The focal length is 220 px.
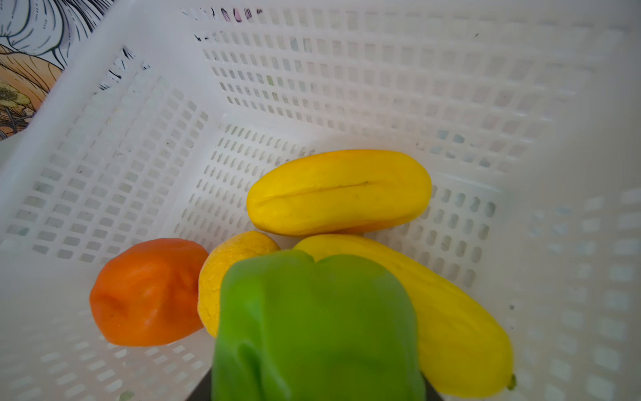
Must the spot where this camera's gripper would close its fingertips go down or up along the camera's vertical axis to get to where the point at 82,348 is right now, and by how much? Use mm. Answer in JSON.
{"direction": "down", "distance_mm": 35}

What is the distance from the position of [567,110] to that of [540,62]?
0.093 feet

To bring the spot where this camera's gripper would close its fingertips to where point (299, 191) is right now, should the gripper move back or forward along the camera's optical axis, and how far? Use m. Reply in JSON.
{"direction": "forward", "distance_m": 0.049}

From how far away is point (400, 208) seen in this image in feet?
0.44

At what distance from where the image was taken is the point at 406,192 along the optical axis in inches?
5.20

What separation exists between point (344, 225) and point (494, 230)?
0.347ft

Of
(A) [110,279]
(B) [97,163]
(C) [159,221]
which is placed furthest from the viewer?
(C) [159,221]

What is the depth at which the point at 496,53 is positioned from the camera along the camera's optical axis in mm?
102

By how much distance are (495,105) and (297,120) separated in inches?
5.49

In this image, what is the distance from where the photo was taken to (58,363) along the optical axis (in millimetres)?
139

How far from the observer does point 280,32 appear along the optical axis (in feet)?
0.47

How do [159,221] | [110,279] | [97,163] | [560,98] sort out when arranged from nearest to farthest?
[560,98] → [110,279] → [97,163] → [159,221]

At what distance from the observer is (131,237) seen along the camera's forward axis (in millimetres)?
214

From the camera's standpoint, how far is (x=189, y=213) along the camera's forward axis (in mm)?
230

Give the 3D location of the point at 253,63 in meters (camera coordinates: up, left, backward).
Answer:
(0.108, 0.047, -0.174)

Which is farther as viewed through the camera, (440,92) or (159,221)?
(159,221)

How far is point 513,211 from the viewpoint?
149 mm

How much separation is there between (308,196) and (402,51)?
89 millimetres

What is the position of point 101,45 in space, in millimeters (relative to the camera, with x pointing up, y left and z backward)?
(117, 158, -168)

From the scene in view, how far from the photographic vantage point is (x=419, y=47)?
0.374ft

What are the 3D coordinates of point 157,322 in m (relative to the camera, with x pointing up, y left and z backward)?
(-0.061, 0.094, -0.134)

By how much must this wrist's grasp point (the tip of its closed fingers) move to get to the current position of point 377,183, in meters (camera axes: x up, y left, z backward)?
(0.066, -0.038, -0.038)

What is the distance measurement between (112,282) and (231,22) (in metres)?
0.18

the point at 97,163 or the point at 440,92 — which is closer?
the point at 440,92

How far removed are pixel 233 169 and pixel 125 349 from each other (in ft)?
0.52

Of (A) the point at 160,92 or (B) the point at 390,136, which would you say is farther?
(A) the point at 160,92

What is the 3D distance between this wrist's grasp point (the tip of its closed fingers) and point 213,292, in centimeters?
6.3
